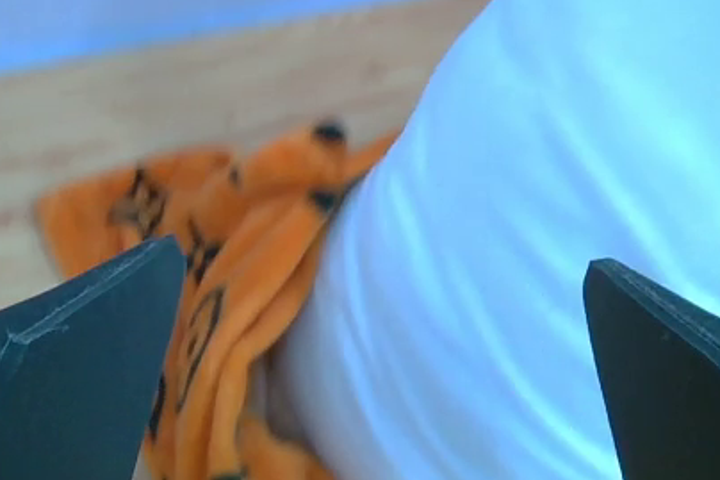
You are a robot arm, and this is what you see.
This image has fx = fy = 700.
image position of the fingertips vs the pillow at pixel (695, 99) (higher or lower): Lower.
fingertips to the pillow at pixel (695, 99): 140 millimeters.
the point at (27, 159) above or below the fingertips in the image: Above.
